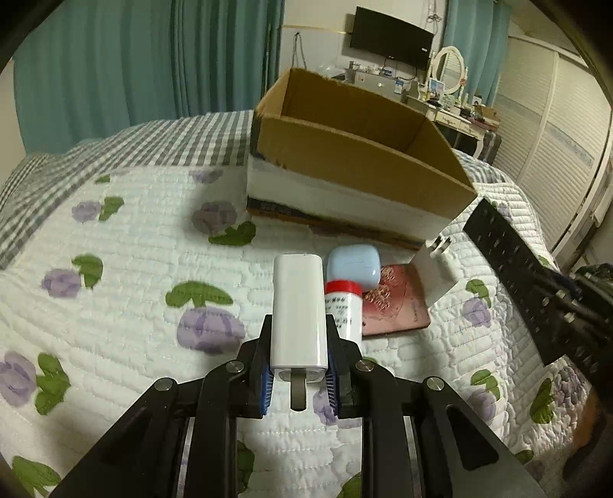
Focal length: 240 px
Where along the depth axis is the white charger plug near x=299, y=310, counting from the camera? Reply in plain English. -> Along the camera's viewing axis, the white charger plug near x=299, y=310 is 0.094 m out.
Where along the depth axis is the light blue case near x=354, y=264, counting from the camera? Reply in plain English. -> Along the camera's viewing axis, the light blue case near x=354, y=264 is 0.203 m out.
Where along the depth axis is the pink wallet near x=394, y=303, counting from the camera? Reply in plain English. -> Along the camera's viewing axis, the pink wallet near x=394, y=303 is 0.192 m out.
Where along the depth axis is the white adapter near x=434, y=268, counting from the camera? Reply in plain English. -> Along the camera's viewing axis, the white adapter near x=434, y=268 is 0.189 m out.
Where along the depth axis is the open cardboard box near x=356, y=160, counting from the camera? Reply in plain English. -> Along the camera's viewing axis, the open cardboard box near x=356, y=160 is 0.168 m out.
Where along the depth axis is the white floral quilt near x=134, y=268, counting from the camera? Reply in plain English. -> Along the camera's viewing axis, the white floral quilt near x=134, y=268 is 0.172 m out.
